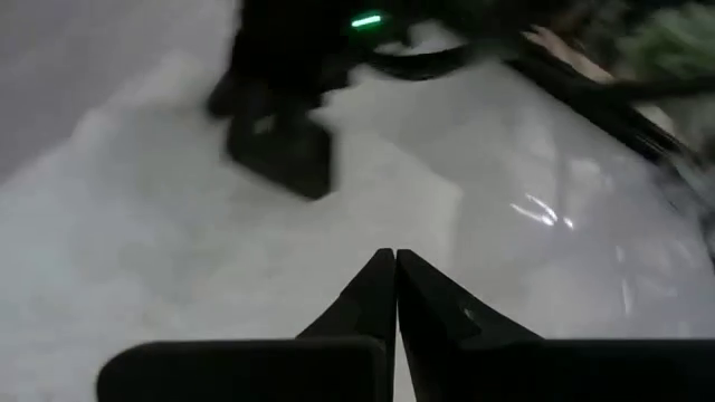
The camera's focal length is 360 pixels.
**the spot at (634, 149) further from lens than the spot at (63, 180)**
Yep.

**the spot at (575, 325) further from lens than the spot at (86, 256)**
Yep.

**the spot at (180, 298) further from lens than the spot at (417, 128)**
Nope.

